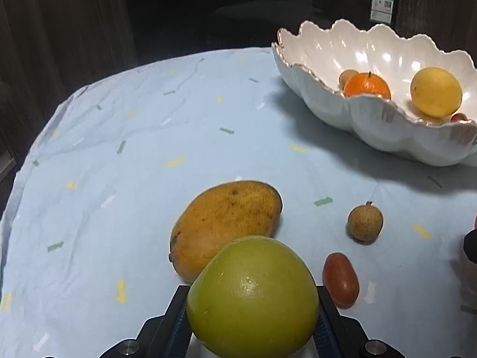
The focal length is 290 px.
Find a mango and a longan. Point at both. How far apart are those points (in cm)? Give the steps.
Mango: at (224, 223), depth ≈ 14.0 cm
Longan: at (365, 222), depth ≈ 16.0 cm
Difference in the image plane ≈ 7.9 cm
Depth difference = 16.0 - 14.0 = 2.0 cm
Total distance = √(difference in the image plane² + depth difference²) = √(7.9² + 2.0²) = 8.1 cm
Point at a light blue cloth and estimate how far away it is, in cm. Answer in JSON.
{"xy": [160, 143], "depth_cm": 24.3}
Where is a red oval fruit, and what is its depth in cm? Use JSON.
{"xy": [341, 279], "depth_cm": 14.0}
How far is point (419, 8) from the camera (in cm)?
37.3
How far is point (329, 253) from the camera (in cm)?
16.5
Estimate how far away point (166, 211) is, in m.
0.190
